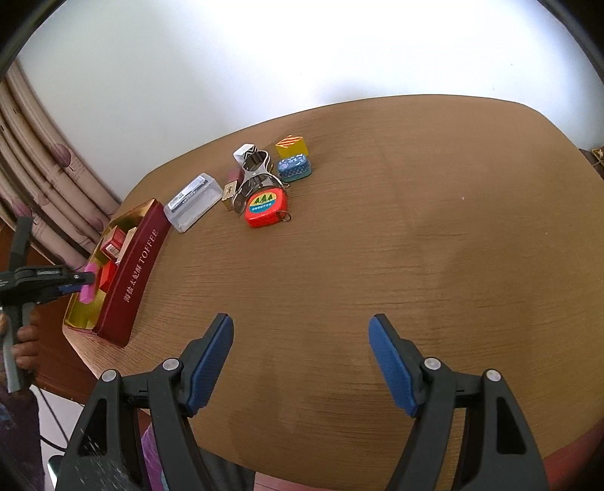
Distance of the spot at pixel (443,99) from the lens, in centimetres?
The depth is 34.1 centimetres.
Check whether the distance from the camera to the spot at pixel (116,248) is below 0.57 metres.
yep
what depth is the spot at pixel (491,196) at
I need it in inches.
Approximately 7.3 inches.
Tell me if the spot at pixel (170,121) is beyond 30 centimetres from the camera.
yep
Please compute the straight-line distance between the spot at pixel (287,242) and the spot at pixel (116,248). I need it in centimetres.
Looks like 33.2 centimetres.
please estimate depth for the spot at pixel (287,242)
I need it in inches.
Roughly 9.4 inches from the viewpoint.
